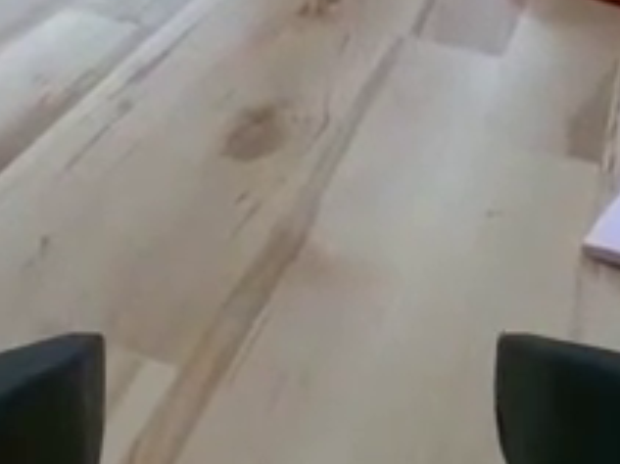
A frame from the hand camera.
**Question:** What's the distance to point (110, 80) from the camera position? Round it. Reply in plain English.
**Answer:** It's about 0.36 m away.

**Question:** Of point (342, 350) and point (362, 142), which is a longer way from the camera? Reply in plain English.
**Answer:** Farther: point (362, 142)

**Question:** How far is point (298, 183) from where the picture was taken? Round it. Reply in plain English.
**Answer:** 0.32 m or so.

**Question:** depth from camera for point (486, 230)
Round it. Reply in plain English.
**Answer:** Roughly 0.31 m.

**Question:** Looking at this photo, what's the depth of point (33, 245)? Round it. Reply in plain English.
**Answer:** 0.28 m, roughly.

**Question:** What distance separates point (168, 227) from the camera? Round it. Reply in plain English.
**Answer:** 0.29 m or so.

